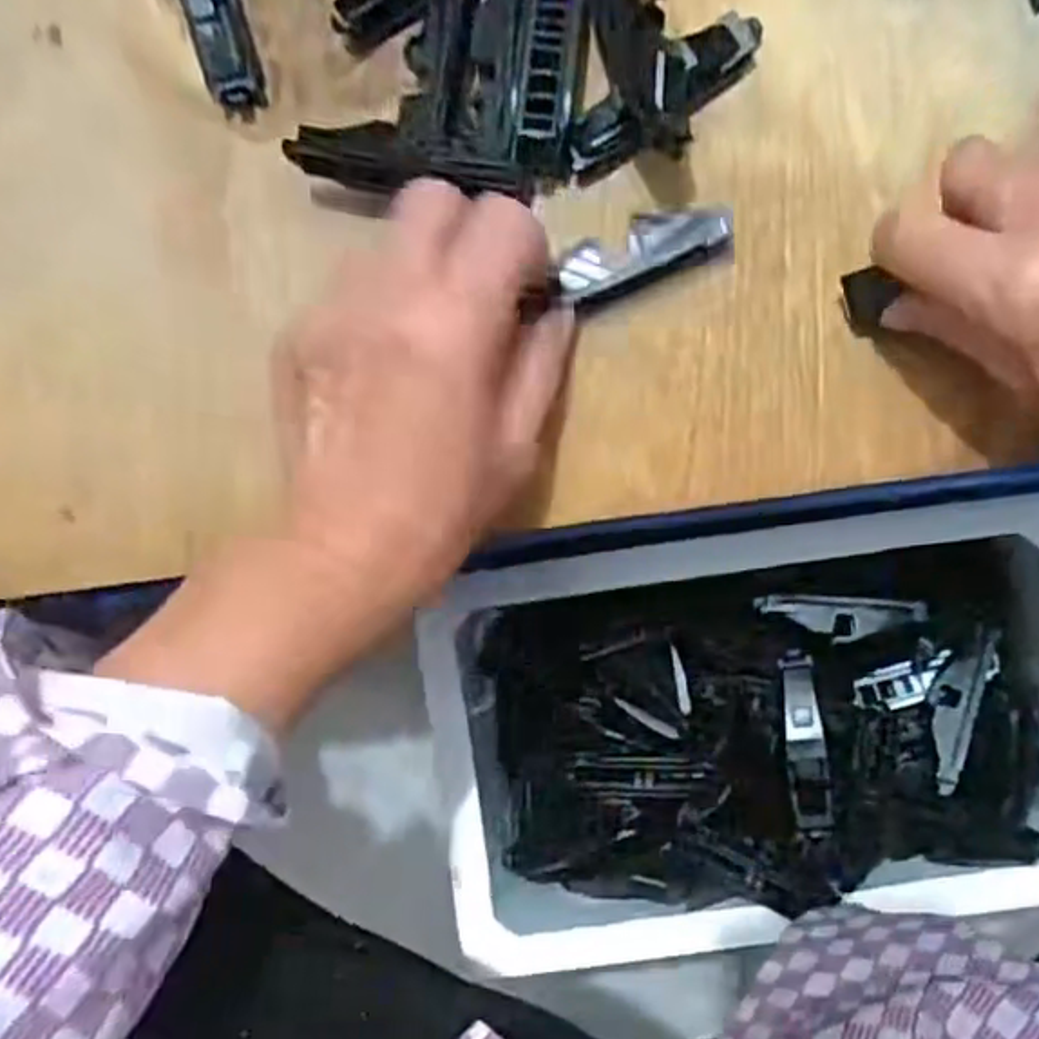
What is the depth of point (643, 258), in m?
0.354
